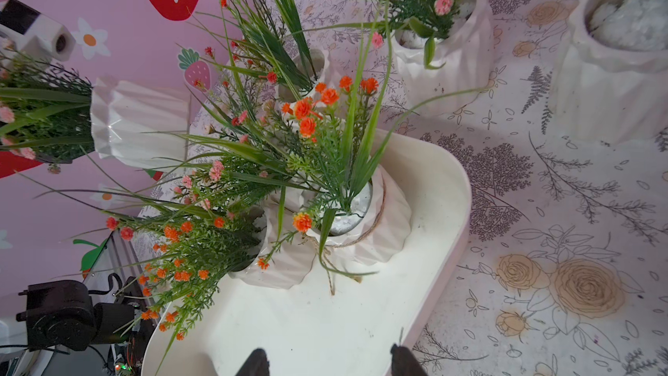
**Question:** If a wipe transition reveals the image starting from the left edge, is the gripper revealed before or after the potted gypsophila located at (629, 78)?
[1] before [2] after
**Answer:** [1]

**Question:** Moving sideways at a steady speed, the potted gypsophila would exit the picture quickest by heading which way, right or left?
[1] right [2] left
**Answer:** [1]

